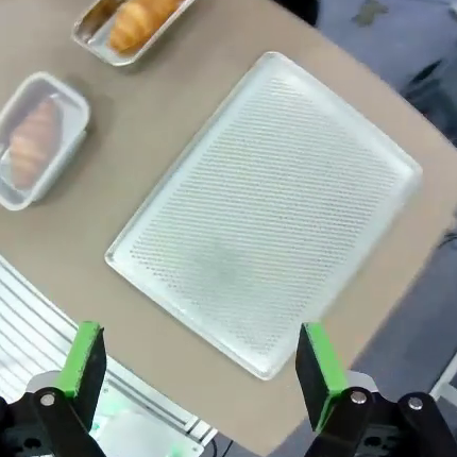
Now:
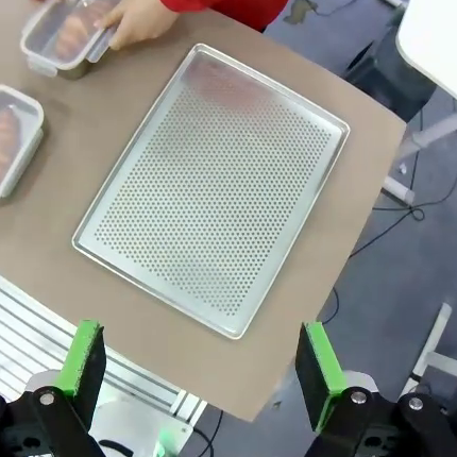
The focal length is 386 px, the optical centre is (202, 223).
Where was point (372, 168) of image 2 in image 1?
[435, 214]
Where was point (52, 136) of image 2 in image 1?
[97, 134]
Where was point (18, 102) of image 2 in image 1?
[62, 94]
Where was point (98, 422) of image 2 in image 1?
[109, 432]
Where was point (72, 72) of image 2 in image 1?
[126, 67]
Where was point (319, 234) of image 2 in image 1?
[370, 281]
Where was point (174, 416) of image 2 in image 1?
[187, 434]
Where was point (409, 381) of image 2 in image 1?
hidden
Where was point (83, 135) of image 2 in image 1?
[130, 139]
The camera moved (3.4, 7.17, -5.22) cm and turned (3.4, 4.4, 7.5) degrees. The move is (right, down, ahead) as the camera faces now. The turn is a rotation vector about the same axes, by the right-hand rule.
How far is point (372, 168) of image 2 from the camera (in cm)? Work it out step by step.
Same point in image 1: (435, 214)
Lens distortion: too large to triangulate
Depth by eye ≈ 62.5 cm
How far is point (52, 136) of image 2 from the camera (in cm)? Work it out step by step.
Same point in image 1: (97, 134)
Lens distortion: too large to triangulate
Depth by eye ≈ 61.2 cm
